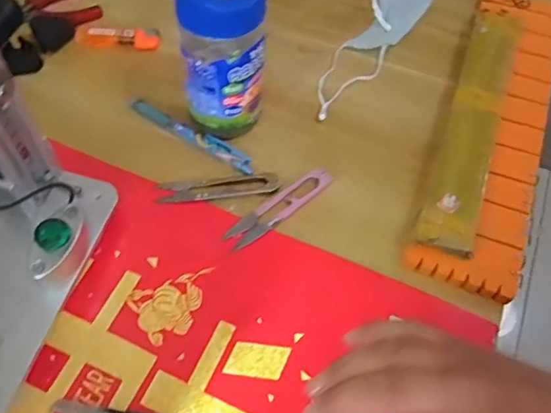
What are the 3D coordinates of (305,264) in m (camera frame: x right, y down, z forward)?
(0.022, 0.045, 0.398)

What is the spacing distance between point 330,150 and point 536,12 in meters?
0.272

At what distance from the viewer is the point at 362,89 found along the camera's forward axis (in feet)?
1.647

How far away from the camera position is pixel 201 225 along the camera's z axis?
411 mm

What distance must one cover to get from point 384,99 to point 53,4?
1.137 feet

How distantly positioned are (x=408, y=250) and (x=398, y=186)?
71 millimetres

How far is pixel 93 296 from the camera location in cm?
37.4

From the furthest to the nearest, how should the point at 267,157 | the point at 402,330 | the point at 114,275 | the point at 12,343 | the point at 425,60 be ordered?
the point at 425,60 > the point at 267,157 > the point at 114,275 > the point at 12,343 > the point at 402,330

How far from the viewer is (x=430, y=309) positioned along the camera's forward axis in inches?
15.16

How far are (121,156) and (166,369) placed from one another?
0.192 metres

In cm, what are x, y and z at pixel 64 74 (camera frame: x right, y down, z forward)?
(-19.8, -12.3, 48.9)

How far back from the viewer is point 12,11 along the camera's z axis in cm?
51.4

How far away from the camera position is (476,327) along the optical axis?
0.384 m

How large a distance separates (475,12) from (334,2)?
143 mm

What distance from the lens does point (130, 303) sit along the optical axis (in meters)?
0.371

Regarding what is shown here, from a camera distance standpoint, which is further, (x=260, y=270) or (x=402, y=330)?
(x=260, y=270)

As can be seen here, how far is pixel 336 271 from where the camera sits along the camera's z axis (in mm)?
396

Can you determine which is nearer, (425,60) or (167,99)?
(167,99)

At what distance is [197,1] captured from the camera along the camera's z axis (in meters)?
0.352

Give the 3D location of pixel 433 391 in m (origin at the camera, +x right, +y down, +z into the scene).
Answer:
(0.077, 0.091, 0.258)

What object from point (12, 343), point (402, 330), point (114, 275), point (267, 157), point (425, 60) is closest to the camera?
point (402, 330)

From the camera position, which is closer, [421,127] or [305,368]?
[305,368]

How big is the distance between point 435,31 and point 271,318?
1.167ft
